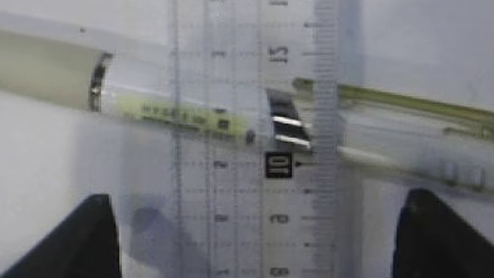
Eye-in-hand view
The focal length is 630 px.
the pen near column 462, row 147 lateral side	right
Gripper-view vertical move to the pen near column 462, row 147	up
